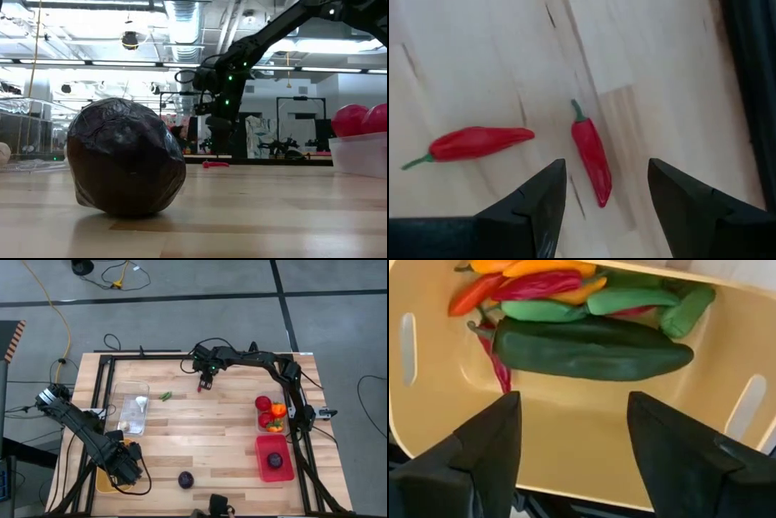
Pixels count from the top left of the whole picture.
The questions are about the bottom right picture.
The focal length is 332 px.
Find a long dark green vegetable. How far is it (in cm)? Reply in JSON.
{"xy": [592, 353], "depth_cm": 21.0}
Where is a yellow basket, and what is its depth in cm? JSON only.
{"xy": [745, 348], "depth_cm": 18.8}
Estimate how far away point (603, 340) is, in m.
0.210
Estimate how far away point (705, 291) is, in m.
0.206
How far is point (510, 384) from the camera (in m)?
0.254
